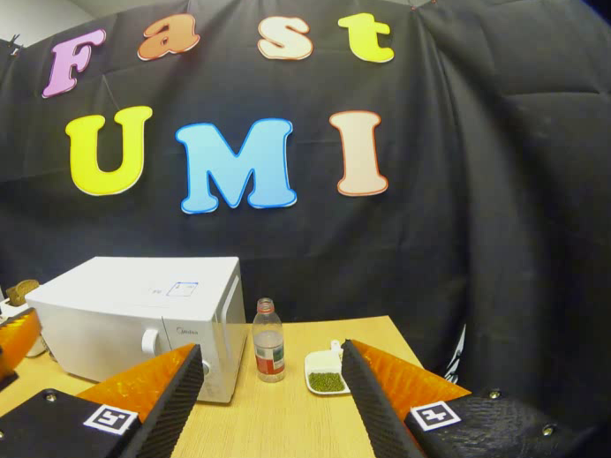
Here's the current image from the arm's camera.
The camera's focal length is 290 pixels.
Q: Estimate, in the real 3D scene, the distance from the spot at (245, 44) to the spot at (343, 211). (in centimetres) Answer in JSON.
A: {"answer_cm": 69.1}
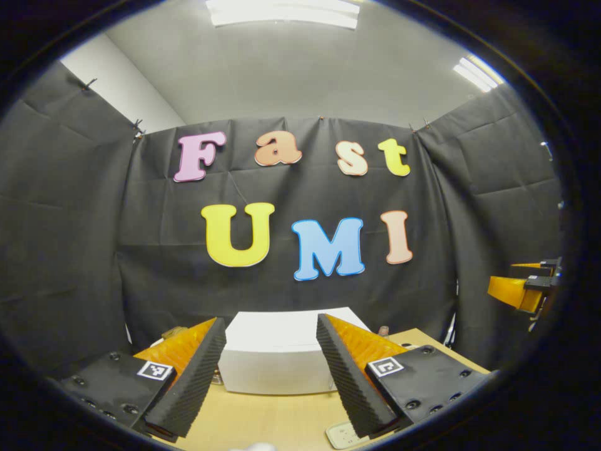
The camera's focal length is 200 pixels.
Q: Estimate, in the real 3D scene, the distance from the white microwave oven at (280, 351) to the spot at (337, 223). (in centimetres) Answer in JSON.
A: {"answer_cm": 71.5}
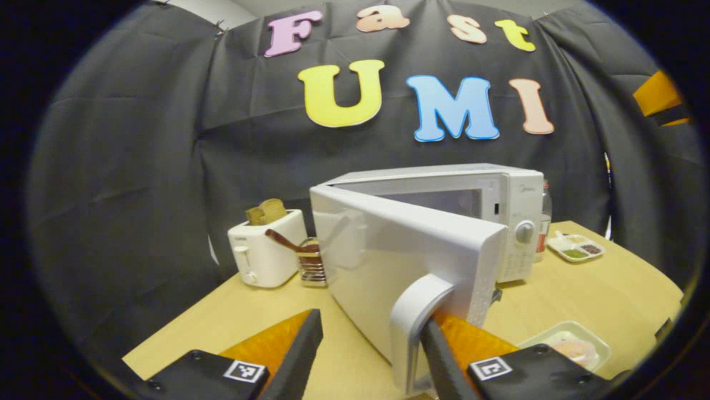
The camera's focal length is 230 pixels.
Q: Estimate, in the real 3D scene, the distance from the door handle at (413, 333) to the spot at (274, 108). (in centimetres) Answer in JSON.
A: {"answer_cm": 93.8}
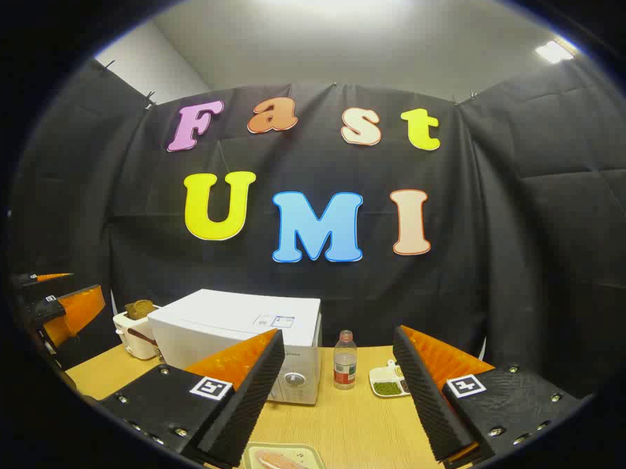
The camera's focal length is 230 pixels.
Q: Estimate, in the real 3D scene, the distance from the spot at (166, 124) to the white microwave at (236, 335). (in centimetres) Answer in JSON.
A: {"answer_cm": 121.6}
